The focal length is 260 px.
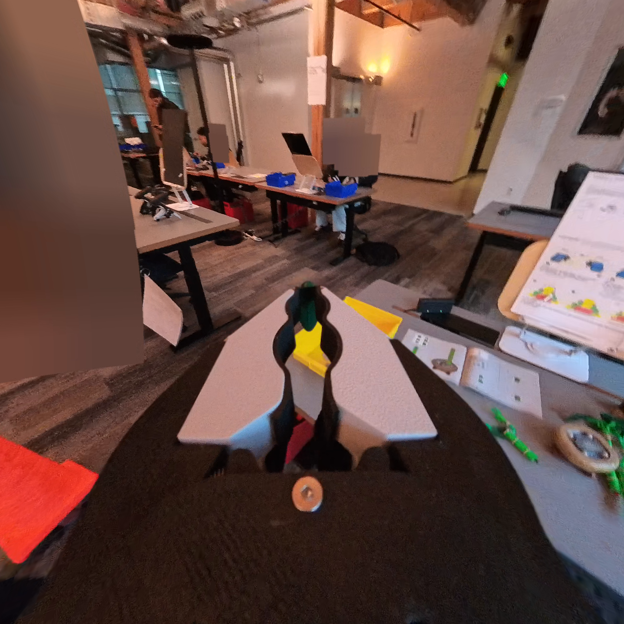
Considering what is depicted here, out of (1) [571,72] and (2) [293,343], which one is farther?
(1) [571,72]

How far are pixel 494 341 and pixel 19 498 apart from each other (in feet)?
5.736

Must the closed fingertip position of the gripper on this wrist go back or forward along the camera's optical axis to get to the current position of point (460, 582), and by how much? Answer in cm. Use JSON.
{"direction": "back", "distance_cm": 11.3}

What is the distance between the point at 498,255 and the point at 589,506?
10.945ft

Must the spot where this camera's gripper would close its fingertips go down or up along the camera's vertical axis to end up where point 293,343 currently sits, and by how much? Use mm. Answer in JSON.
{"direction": "down", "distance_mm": 26}

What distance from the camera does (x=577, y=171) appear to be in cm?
207.5

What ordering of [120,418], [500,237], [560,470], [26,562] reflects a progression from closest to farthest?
[560,470] → [26,562] → [120,418] → [500,237]

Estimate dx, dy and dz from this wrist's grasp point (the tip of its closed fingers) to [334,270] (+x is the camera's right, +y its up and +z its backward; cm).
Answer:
(24.6, 43.1, -267.8)

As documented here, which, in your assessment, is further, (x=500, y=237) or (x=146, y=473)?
(x=500, y=237)

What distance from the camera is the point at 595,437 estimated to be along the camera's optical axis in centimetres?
56.4

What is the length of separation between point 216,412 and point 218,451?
11 millimetres

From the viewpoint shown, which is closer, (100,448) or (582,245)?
(582,245)

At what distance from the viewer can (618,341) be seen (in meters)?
0.656

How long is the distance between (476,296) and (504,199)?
2.689m

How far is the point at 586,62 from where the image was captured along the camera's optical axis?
2994mm

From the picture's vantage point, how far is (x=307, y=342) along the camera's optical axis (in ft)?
2.682

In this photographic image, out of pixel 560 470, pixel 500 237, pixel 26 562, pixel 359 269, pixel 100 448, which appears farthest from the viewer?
pixel 359 269

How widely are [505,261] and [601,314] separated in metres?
2.867

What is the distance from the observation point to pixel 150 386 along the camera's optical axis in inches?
63.07

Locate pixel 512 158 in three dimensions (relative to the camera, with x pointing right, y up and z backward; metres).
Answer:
(2.882, 2.204, -3.765)

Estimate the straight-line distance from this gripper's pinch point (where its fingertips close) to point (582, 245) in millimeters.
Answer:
892

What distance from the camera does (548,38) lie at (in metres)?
3.109

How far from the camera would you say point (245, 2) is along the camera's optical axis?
3.589m

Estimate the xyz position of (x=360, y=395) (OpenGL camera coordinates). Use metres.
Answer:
(0.014, -0.024, -0.075)

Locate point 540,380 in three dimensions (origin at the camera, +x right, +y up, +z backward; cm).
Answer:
(66.0, -19.8, -75.5)

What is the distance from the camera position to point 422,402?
0.238 feet

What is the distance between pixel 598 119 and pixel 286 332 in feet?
16.555
